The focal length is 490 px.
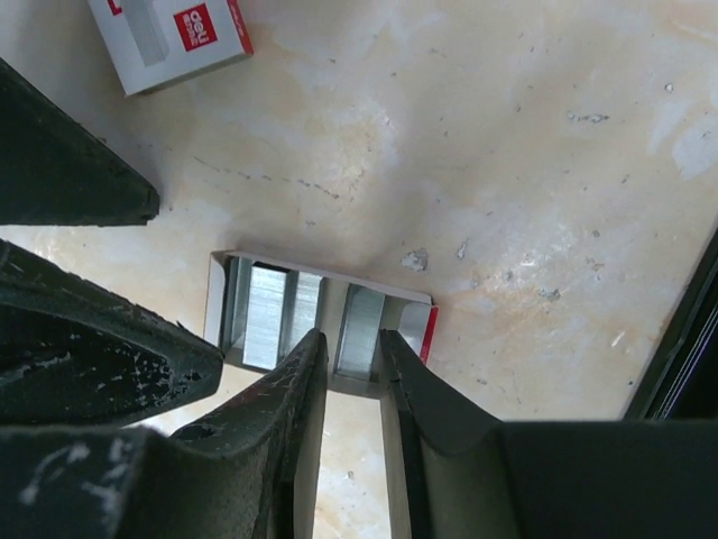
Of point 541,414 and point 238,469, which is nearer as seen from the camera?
point 238,469

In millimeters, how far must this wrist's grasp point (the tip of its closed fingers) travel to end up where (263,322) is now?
33

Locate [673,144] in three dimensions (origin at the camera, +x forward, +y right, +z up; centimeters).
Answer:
(13.3, 8.8, 3.5)

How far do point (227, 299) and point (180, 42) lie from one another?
77 millimetres

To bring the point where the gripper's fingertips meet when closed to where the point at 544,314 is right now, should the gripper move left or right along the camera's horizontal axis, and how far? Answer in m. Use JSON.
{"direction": "right", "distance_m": 0.061}

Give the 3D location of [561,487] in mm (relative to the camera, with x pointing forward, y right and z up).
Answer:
(31, 13, -14)

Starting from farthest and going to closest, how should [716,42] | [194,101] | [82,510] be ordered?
[194,101] → [716,42] → [82,510]

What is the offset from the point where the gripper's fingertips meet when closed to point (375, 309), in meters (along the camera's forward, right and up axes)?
(0.007, 0.007, 0.009)

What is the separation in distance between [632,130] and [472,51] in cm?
5.0

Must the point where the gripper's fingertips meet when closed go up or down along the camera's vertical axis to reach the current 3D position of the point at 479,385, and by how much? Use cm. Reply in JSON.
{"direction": "down", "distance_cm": 1.8}

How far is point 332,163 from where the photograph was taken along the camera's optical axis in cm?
15.0

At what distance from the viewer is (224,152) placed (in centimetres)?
15.4

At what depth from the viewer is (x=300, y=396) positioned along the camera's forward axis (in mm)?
95

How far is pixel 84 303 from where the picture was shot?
0.262 feet

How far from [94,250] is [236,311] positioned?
0.058 m

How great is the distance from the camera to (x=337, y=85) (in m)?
0.143

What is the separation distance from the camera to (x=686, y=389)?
14.5 cm

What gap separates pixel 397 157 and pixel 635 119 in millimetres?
67

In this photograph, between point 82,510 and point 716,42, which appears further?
point 716,42

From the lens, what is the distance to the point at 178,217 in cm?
16.4

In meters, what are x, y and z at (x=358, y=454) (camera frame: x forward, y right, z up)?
(0.182, 0.000, -0.070)

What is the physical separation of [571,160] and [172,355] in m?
0.118

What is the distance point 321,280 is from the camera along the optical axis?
0.511 feet

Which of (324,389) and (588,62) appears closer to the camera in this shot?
(588,62)

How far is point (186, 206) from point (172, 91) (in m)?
0.036

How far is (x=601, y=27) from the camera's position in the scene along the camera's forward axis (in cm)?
12.8

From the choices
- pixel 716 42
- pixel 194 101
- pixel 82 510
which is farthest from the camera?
pixel 194 101
